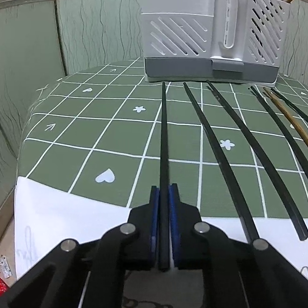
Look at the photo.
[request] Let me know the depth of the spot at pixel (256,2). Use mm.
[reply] approx. 180 mm
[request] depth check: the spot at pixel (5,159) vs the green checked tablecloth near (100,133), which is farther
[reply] the spot at pixel (5,159)
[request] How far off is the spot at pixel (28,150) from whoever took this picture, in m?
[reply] approx. 0.170 m
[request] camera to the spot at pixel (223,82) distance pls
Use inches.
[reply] approx. 11.0 in
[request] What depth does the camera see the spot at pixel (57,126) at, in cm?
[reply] approx. 19.9 cm
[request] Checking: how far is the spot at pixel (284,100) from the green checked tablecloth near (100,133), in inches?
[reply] approx. 10.8 in
